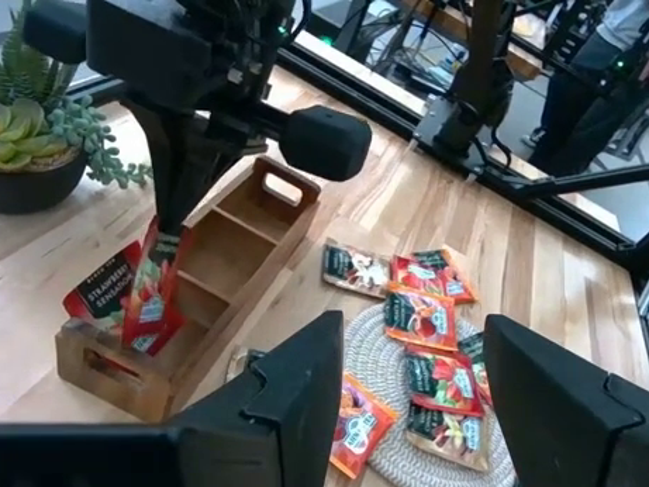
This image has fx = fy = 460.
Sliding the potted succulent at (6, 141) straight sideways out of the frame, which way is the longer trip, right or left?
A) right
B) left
A) right

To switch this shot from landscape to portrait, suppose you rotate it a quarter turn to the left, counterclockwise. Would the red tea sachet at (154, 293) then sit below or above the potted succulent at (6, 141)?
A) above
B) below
A) above

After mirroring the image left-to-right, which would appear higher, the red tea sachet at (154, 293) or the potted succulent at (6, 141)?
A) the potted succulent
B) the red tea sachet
A) the potted succulent

